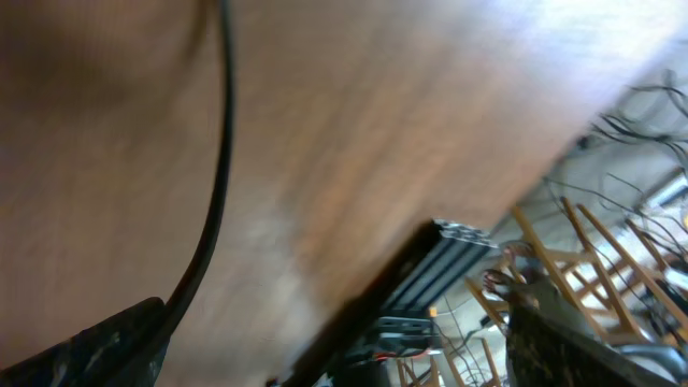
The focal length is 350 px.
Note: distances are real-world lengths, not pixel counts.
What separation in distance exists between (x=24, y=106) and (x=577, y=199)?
1987 mm

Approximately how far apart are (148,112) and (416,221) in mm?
206

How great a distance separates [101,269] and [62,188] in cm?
7.4

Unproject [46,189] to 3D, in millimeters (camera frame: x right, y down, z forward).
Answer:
(-166, -2, 195)

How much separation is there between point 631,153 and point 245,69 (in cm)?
192.1

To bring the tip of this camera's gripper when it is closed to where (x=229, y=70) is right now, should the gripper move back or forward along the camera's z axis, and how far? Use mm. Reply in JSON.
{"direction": "forward", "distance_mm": 81}

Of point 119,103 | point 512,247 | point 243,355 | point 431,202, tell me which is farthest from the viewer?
point 512,247

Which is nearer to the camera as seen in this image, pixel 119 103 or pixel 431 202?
pixel 119 103

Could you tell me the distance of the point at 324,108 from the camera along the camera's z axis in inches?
7.94

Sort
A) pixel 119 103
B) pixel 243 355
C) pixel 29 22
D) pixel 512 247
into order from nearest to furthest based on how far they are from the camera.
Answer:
pixel 29 22
pixel 119 103
pixel 243 355
pixel 512 247

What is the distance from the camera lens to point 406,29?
183mm

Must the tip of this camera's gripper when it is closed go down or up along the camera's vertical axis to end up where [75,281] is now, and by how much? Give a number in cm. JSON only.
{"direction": "down", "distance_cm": 2.8}

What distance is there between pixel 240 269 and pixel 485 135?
0.210 meters

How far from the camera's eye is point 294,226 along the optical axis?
26.0cm

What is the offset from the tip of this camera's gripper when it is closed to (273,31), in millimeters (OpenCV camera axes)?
(-32, -113, 74)

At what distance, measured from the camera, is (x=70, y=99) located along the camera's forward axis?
168 millimetres

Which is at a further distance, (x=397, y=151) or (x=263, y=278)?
(x=263, y=278)

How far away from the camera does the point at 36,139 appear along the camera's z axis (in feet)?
0.577

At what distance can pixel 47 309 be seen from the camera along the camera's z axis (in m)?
0.258

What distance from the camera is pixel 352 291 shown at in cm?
33.5

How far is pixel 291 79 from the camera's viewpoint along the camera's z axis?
7.32 inches

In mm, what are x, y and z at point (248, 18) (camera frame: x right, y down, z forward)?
(-43, -81, 163)

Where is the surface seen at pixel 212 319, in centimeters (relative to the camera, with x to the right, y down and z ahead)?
(-11.6, 11.5, 31.4)

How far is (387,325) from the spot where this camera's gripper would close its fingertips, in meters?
0.259

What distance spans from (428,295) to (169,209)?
234mm

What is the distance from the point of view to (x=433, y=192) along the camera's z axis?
0.270 meters

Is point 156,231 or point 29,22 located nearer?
point 29,22
